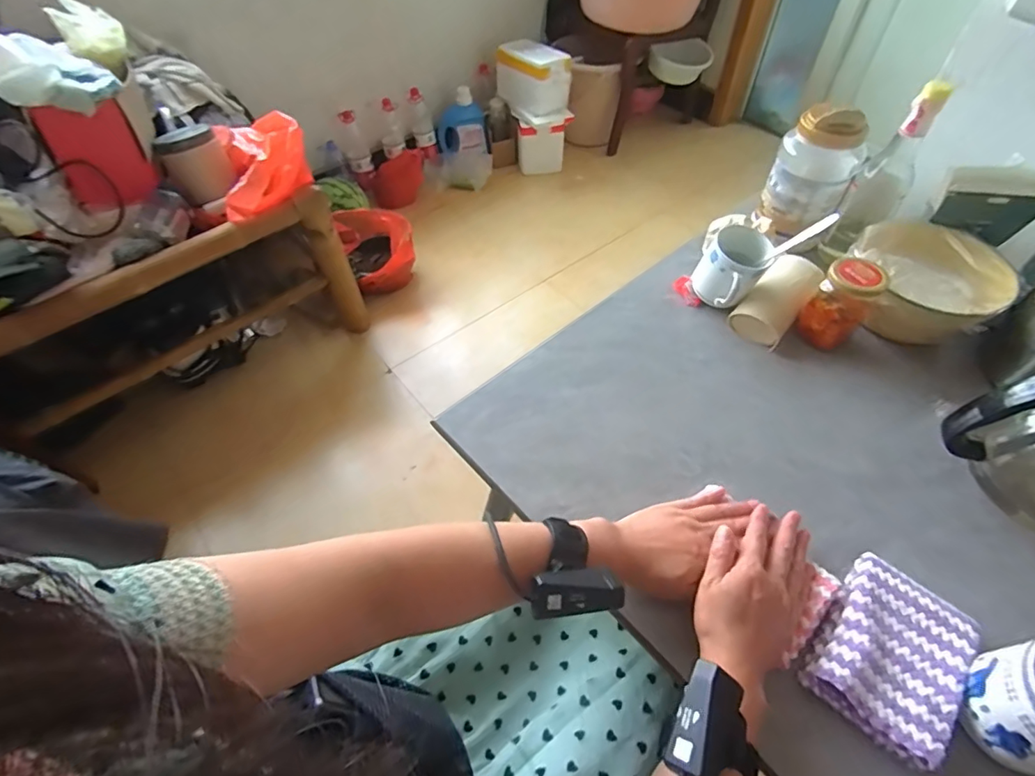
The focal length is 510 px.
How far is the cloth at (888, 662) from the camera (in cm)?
43.5
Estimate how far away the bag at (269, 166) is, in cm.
114.9
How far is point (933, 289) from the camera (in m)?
0.607
